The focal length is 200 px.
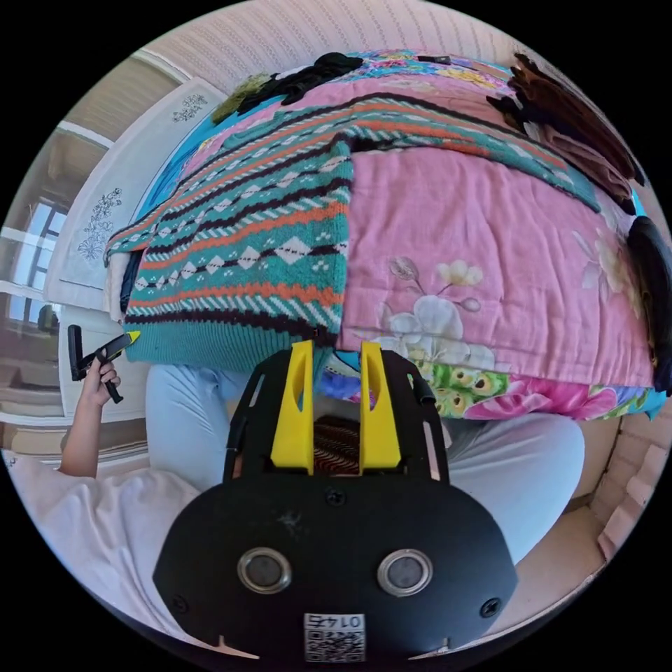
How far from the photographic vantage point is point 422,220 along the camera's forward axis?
161mm

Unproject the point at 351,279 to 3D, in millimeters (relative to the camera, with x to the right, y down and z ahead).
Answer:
(13, -62, 183)

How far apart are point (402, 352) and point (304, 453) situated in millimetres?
142

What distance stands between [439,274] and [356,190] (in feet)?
0.454

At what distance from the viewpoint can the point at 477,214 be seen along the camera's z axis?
14.1 centimetres

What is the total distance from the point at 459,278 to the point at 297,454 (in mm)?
179

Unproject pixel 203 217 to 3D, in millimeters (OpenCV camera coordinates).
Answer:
(-254, -238, 274)

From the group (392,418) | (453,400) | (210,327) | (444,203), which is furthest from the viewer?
(210,327)

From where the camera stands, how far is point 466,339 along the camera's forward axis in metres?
0.156

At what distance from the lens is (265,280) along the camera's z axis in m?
0.207

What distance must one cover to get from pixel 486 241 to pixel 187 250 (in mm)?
447

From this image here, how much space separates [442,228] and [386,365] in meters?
0.154

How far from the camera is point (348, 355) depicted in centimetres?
20.2

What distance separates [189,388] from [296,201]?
0.358 metres

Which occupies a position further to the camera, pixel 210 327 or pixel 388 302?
pixel 210 327

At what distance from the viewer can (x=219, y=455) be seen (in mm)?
261

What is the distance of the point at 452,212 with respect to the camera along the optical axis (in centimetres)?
15.0

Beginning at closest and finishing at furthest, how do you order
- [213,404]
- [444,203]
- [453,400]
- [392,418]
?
[392,418] < [444,203] < [453,400] < [213,404]

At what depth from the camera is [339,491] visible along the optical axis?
1.81 inches

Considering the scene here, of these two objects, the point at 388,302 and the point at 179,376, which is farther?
the point at 179,376

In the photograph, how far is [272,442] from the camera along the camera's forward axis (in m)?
0.064

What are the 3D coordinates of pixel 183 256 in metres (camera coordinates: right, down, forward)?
(-0.286, -0.161, 0.278)
